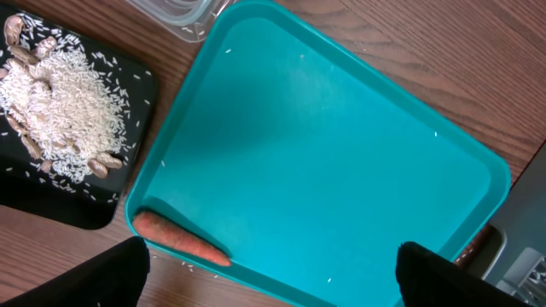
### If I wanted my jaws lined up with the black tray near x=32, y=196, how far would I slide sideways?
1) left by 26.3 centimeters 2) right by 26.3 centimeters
1) left by 26.3 centimeters

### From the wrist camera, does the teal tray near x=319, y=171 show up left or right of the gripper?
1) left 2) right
2) right

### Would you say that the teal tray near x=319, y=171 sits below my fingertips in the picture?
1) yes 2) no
2) no

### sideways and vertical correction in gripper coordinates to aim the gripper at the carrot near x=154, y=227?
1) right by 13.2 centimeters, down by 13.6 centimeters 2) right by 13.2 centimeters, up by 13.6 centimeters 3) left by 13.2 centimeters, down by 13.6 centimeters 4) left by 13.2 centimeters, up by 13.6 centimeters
3) left by 13.2 centimeters, down by 13.6 centimeters

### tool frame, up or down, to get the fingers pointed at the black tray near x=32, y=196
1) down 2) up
1) down

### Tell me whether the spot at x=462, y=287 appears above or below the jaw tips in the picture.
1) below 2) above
1) below

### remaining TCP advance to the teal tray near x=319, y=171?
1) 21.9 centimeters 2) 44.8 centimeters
1) 21.9 centimeters

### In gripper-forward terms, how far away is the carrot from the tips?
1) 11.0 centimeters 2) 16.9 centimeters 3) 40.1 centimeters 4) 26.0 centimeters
2) 16.9 centimeters

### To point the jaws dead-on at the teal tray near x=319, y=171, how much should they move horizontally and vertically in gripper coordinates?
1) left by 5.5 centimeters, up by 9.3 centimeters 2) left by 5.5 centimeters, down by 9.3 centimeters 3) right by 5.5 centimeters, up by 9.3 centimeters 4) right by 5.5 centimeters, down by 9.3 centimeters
4) right by 5.5 centimeters, down by 9.3 centimeters

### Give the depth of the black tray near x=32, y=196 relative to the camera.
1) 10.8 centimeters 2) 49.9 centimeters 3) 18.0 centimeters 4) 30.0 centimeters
4) 30.0 centimeters

